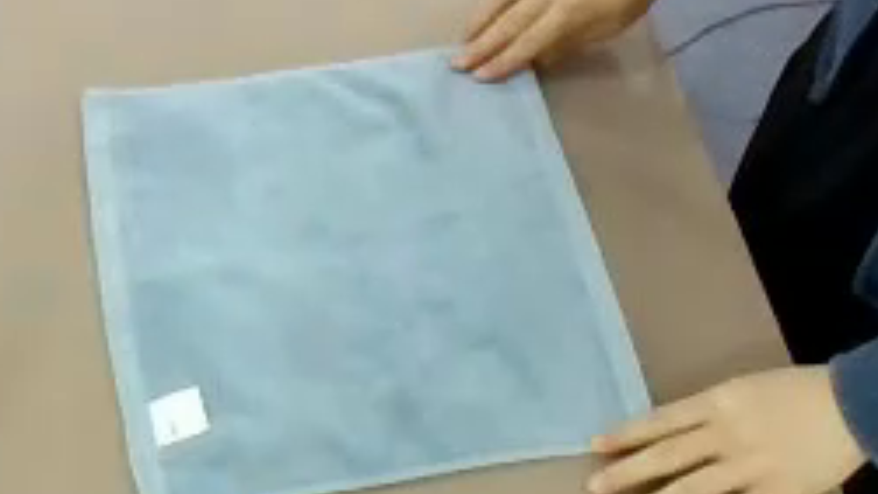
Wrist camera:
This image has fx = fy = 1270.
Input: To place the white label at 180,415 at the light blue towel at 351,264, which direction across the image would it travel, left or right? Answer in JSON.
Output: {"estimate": "right"}
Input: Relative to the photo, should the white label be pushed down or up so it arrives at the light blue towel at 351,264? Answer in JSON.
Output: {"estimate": "up"}
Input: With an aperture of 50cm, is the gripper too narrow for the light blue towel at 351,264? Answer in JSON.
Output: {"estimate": false}
